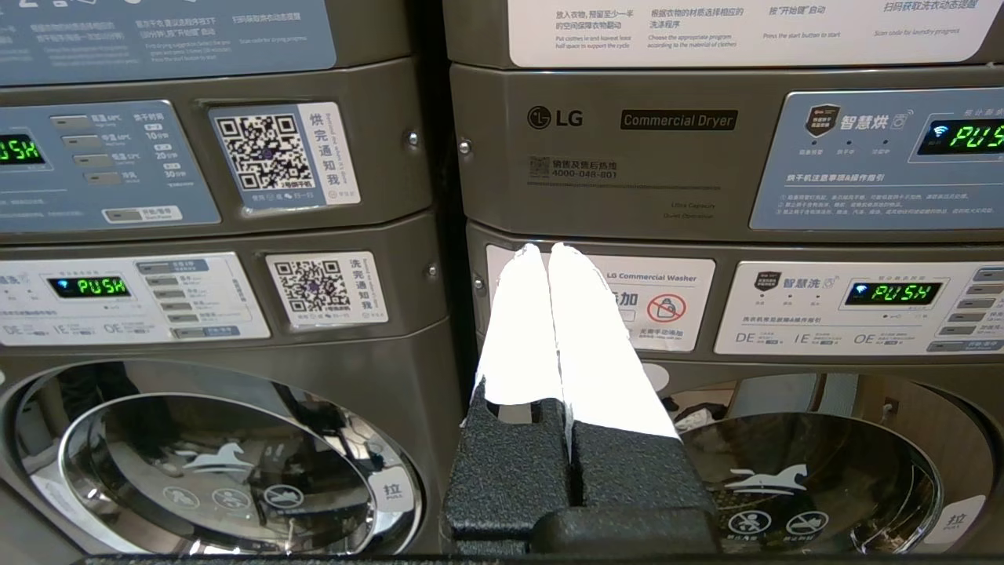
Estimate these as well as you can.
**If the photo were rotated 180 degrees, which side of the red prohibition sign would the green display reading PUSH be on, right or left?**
Right

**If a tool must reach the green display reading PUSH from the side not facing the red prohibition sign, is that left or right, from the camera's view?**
Left

